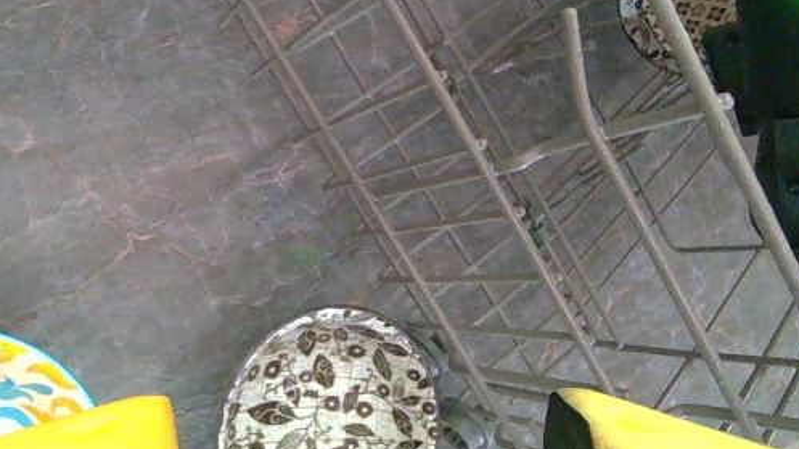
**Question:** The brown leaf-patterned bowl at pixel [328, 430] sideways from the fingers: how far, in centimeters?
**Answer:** 1.6 cm left

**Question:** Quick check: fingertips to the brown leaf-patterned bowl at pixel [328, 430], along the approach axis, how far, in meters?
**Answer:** around 0.181 m

